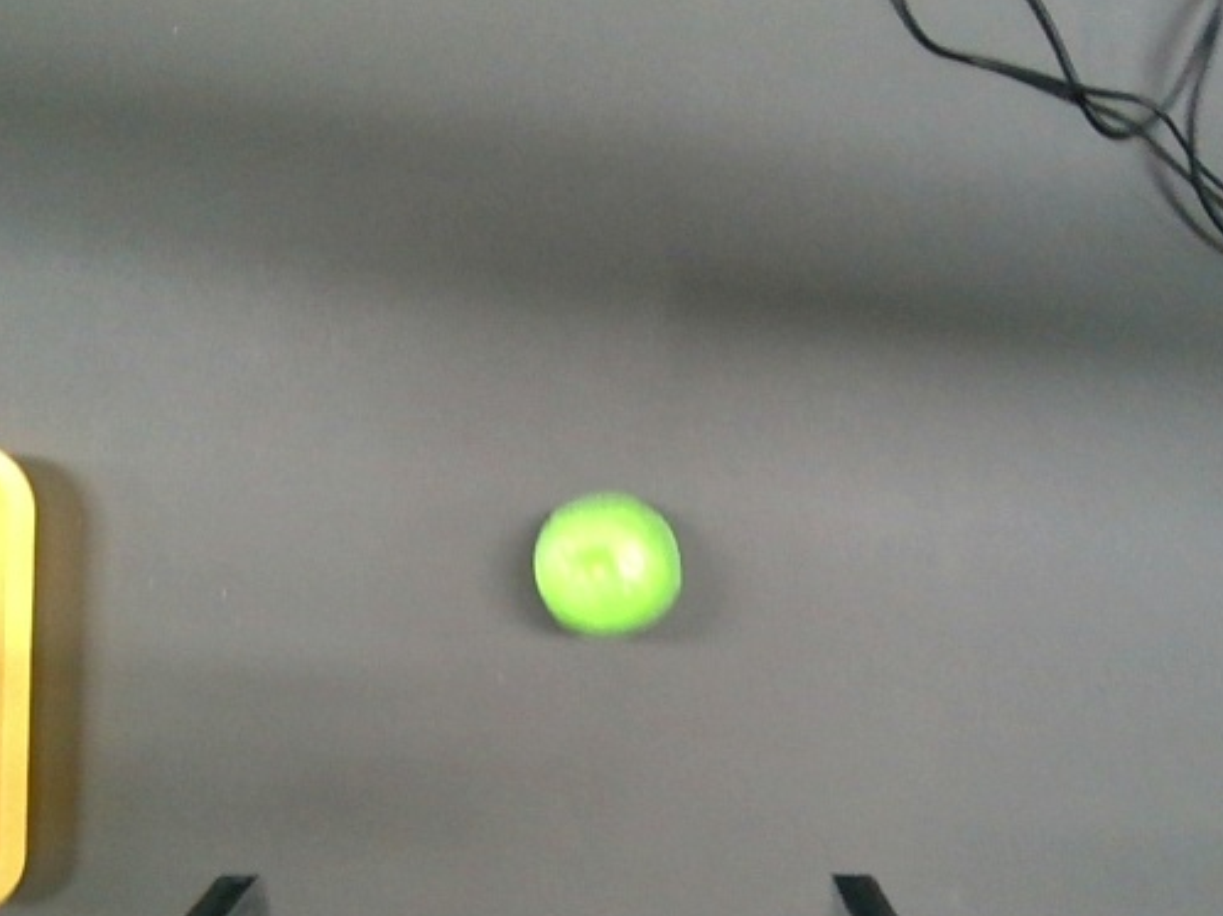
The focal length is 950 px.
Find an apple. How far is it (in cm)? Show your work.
Pixel: (605, 566)
Edges: (531, 564), (681, 564)
Size in pixels = 681 - 531 = 150 px
Actual size ~ 7.6 cm
Depth = focal length * actual size / size in pixels = 950 * 7.6 / 150 = 48.1 cm
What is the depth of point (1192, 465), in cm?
51.9
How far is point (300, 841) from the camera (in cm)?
55.1
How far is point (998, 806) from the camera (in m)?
0.540
